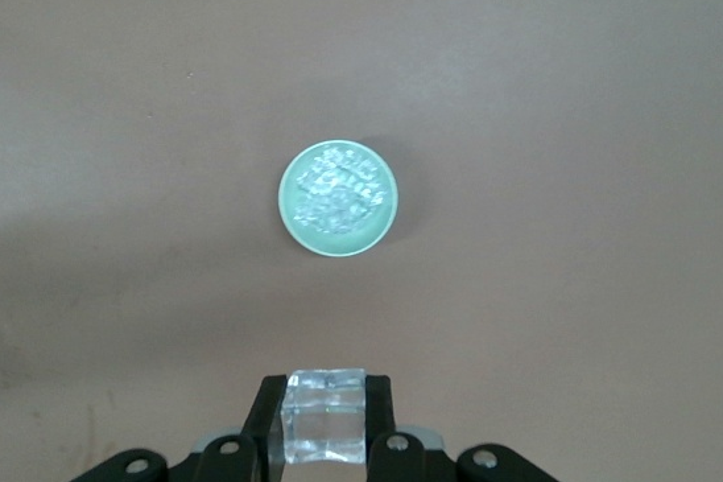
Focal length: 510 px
how wide would u say the pale green bowl is
Answer in millimetres. Digits only.
Answer:
137
